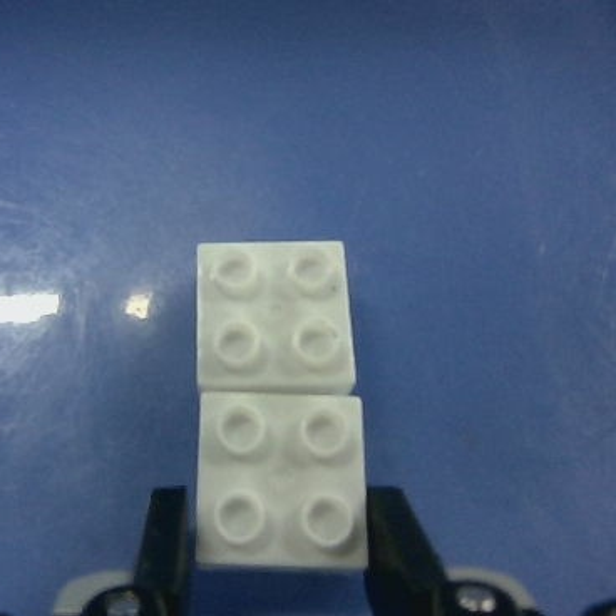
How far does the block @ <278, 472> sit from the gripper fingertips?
Looks like 2.1 cm.

